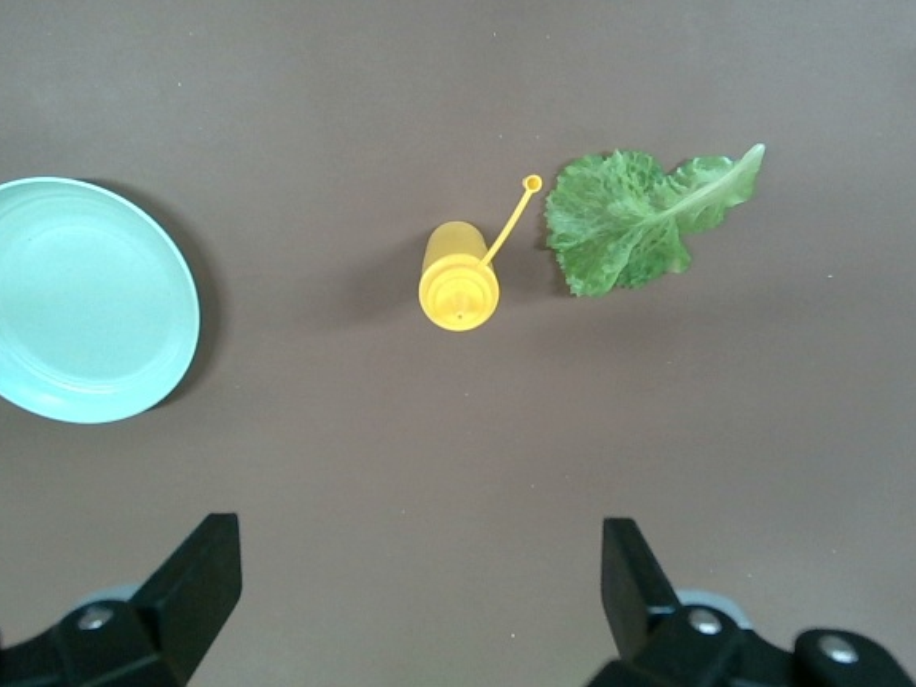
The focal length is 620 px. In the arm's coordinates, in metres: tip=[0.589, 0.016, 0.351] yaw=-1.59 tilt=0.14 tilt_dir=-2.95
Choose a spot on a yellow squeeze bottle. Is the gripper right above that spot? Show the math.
Yellow squeeze bottle: pixel (458, 292)
Going straight down, the gripper lands at: (435, 323)
Gap right in the picture ≈ 0.014 m
Gap up in the picture ≈ 0.018 m
Picture right, in the arm's axes = (cos(yaw), sin(yaw)) = (cos(-1.59), sin(-1.59)) = (-0.019, -1.000)
Picture up, in the arm's axes = (-sin(yaw), cos(yaw)) = (1.000, -0.019)
Move = gap right · picture right + gap up · picture up = 0.014 · (-0.019, -1.000) + 0.018 · (1.000, -0.019) = (0.018, -0.014) m
Goal = tip + move = (0.589, 0.016) + (0.018, -0.014) = (0.607, 0.002) m
Length of the move = √(0.018² + (-0.014)²) = 0.023 m
Lined up (within 0.02 m)? 0.023 ≥ 0.02, so no
